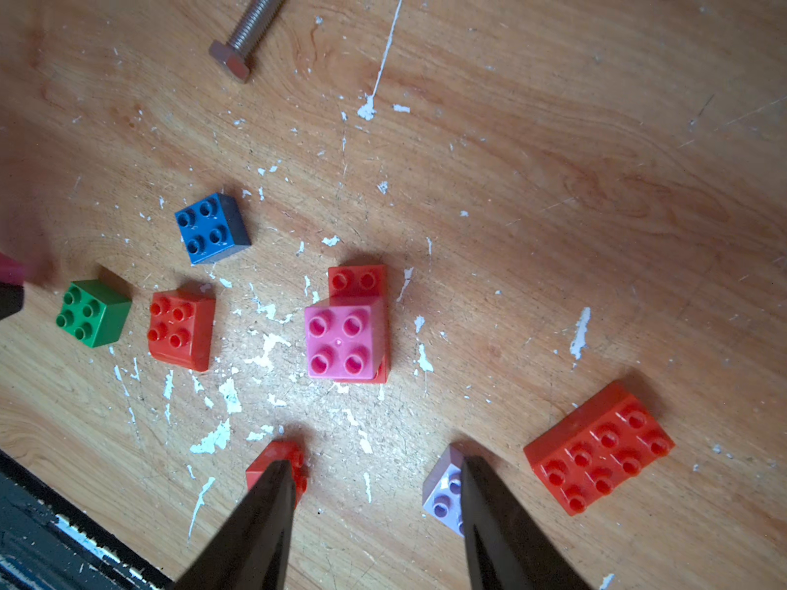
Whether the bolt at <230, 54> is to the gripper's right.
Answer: No.
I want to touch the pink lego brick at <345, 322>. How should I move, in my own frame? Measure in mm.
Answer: 15 mm left, 10 mm up, 62 mm forward.
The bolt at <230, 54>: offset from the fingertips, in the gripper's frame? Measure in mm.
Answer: 85 mm left, 115 mm up, 162 mm forward.
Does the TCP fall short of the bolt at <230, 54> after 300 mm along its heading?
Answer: No.
